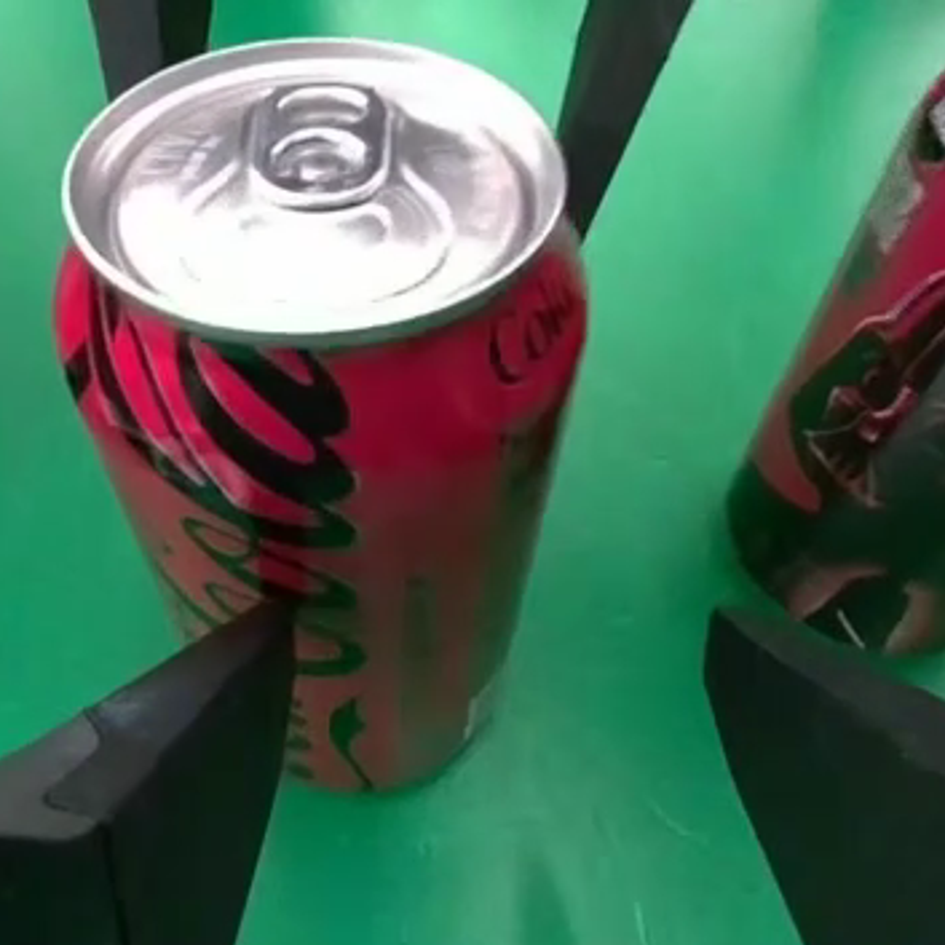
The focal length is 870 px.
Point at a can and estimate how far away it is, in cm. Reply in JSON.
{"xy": [322, 298], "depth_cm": 8.4}
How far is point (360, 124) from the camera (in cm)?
9.8
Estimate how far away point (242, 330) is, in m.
0.082
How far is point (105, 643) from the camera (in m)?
0.195
